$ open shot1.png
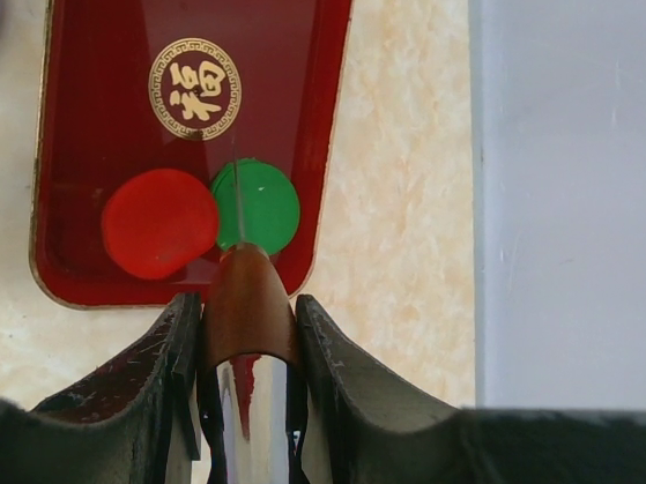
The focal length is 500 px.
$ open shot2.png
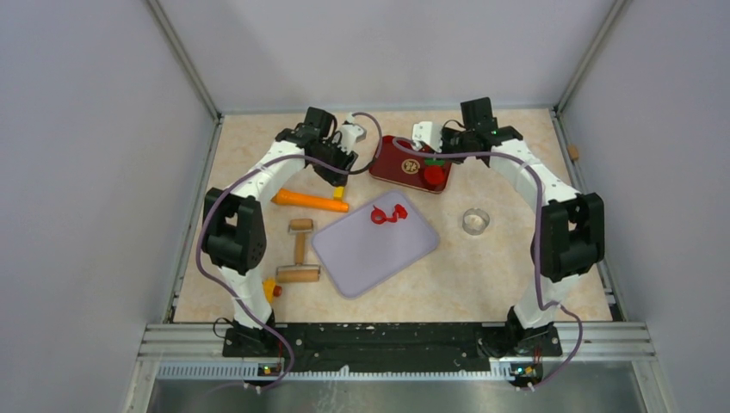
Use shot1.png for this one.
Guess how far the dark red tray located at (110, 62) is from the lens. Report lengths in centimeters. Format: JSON {"estimate_cm": 24.4}
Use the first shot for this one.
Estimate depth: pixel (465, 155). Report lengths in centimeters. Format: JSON {"estimate_cm": 42.1}
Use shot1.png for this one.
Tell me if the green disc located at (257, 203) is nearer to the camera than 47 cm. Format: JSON {"estimate": true}
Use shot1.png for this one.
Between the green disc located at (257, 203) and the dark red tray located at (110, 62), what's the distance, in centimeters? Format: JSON {"estimate_cm": 11.3}
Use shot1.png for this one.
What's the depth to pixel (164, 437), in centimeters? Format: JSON {"estimate_cm": 8.9}
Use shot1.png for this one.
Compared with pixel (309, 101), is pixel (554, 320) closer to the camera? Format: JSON {"estimate": false}
